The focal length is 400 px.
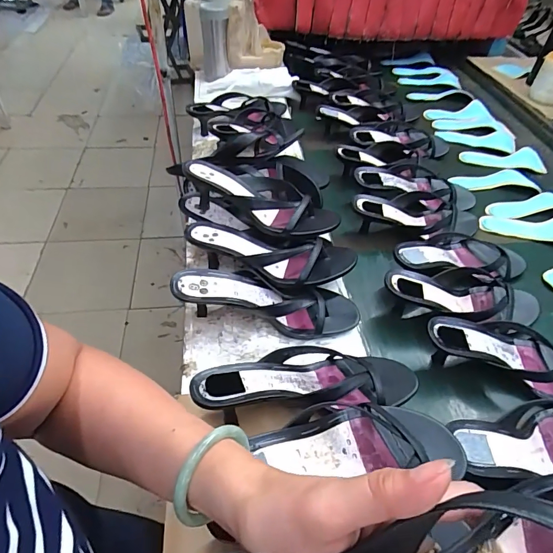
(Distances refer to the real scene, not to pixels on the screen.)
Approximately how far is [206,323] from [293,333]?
0.12 meters

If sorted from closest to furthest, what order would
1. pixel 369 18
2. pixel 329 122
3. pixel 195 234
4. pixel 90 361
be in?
pixel 90 361
pixel 195 234
pixel 329 122
pixel 369 18

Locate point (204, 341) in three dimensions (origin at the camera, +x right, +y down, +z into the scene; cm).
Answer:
(-9.2, 8.3, 51.6)

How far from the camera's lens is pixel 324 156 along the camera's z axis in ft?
2.95

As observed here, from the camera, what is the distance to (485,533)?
0.18 meters

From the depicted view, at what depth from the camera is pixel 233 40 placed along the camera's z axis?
1060 mm

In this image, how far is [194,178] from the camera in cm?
57.4

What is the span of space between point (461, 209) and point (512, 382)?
35.6 cm

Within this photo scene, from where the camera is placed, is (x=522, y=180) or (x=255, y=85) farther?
(x=255, y=85)

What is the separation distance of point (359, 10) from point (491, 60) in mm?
513

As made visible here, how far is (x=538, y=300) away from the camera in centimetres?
61.7

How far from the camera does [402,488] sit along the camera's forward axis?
0.17m

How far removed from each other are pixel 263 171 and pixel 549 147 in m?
0.78

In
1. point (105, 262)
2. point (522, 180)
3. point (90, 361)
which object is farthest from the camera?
point (105, 262)

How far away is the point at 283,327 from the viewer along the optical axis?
0.52 metres

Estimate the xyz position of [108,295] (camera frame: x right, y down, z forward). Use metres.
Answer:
(-0.634, 0.073, 1.513)

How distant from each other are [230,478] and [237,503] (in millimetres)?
15

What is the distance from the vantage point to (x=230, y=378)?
42.0 cm

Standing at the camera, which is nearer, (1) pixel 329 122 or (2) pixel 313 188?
(2) pixel 313 188

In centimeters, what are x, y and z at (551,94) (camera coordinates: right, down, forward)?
(74.5, -49.4, 108.4)

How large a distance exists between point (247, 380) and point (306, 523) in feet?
0.82

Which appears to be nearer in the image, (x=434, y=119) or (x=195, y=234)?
(x=195, y=234)

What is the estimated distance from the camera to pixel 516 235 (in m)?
0.74
